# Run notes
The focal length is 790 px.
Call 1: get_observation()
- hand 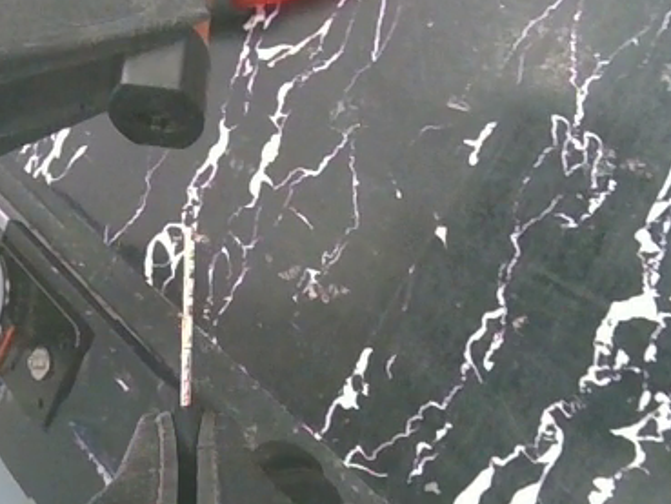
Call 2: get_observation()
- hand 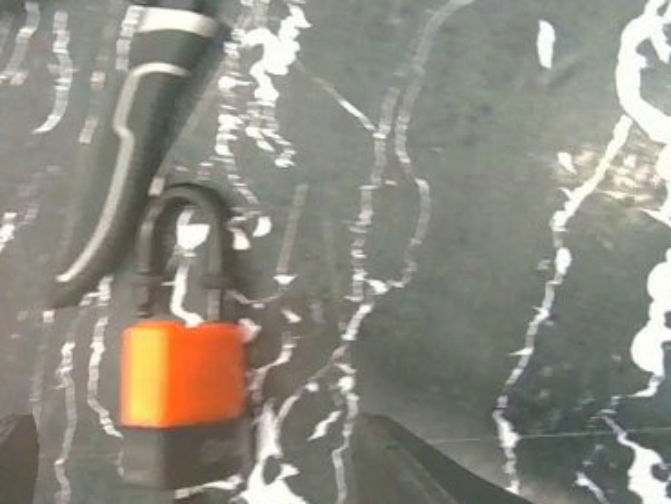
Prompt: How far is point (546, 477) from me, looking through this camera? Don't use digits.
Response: Eight inches

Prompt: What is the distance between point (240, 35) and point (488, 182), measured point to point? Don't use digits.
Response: Three inches

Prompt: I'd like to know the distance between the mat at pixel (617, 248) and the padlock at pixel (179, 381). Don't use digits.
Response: Four inches

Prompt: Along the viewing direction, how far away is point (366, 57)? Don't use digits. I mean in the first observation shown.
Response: Thirteen inches

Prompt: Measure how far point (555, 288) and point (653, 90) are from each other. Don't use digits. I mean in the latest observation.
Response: Two inches

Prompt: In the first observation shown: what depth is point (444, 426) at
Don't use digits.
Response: Eleven inches

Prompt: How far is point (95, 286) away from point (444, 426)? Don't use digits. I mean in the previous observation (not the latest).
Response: Nine inches

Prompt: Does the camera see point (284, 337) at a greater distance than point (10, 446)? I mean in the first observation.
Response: No

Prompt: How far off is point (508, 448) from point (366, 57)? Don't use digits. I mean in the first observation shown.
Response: Six inches

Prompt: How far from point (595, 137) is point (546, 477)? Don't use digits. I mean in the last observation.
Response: Three inches

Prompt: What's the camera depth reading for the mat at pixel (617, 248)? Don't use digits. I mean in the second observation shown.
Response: Eight inches

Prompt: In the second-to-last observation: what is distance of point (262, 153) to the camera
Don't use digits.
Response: Fourteen inches

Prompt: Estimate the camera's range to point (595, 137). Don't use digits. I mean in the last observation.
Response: Eight inches

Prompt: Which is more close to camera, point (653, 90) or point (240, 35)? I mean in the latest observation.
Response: Point (653, 90)

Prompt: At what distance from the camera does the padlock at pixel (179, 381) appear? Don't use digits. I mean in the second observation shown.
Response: Eight inches

